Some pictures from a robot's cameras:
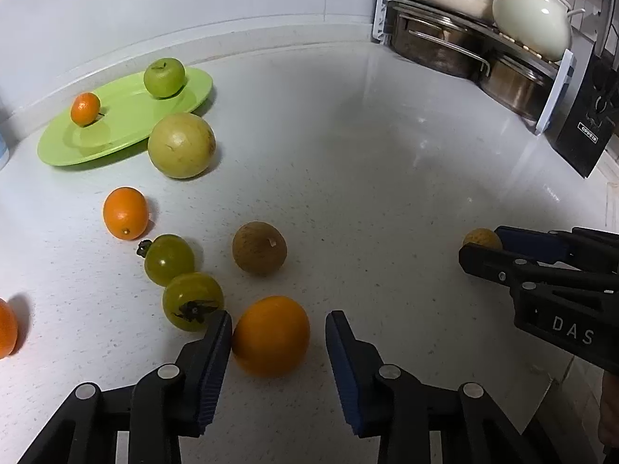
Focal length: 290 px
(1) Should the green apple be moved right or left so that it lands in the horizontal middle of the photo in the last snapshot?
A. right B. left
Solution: A
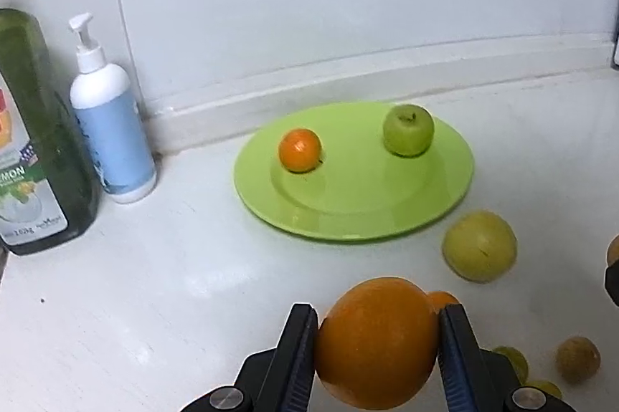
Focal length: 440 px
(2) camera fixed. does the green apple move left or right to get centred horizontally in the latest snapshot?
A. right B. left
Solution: B
